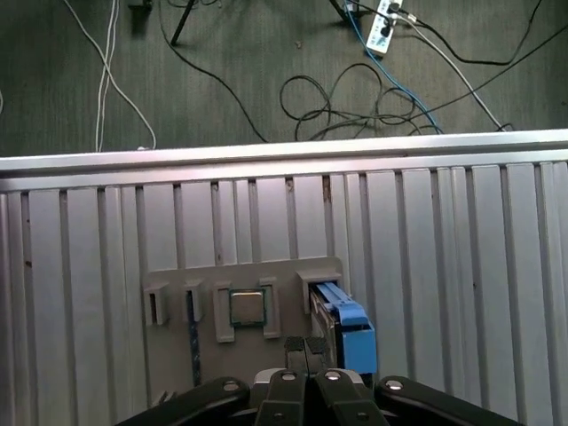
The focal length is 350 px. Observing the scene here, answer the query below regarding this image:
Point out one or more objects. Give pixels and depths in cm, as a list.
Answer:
- fixture [267, 274]: 36.7 cm
- disk [351, 324]: 21.3 cm
- chip [247, 306]: 35.4 cm

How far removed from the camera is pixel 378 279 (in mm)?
382

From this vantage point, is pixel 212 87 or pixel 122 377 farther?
pixel 212 87

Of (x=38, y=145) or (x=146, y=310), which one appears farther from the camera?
(x=38, y=145)

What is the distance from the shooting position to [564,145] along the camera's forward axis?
396 millimetres

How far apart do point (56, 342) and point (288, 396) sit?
0.365m

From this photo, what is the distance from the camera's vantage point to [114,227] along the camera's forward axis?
37.2 centimetres

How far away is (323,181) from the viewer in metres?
0.386

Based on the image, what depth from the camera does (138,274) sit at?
1.219 ft

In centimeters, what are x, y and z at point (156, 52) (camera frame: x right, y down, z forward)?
(-43.8, -57.5, 122.2)

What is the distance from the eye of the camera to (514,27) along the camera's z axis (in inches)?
50.57

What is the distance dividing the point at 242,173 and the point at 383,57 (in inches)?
43.38

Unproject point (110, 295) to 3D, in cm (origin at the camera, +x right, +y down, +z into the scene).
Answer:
(-18.1, 8.3, 37.0)

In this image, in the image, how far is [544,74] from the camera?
50.66 inches

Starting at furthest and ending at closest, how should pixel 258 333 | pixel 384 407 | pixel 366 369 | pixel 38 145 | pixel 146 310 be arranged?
1. pixel 38 145
2. pixel 258 333
3. pixel 146 310
4. pixel 366 369
5. pixel 384 407

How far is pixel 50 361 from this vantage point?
0.364m

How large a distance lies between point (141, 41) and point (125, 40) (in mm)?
56

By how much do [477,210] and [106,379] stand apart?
44.0 cm
